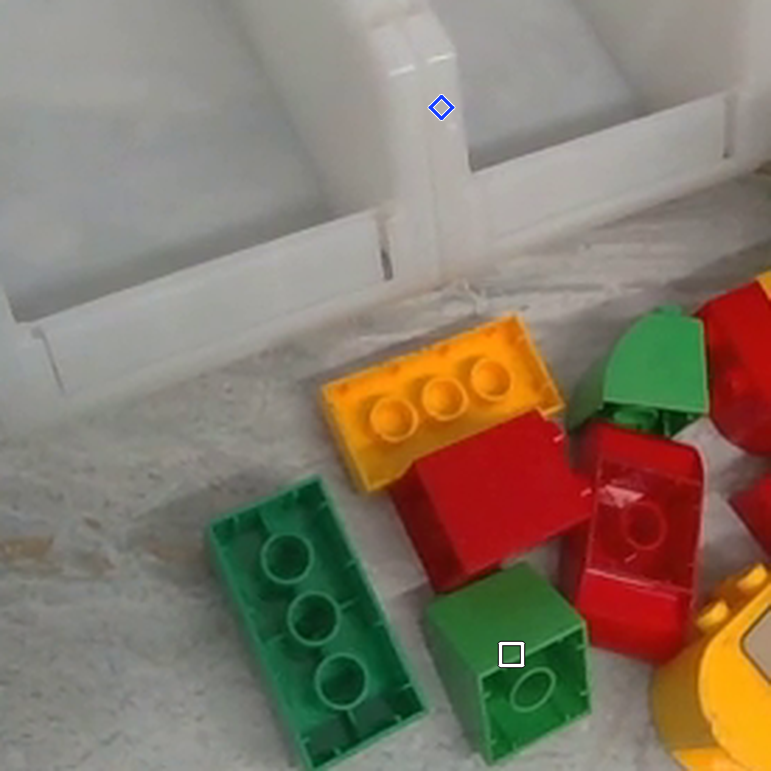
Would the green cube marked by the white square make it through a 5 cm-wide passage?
Yes
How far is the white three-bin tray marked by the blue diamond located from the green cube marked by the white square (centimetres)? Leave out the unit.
13.7
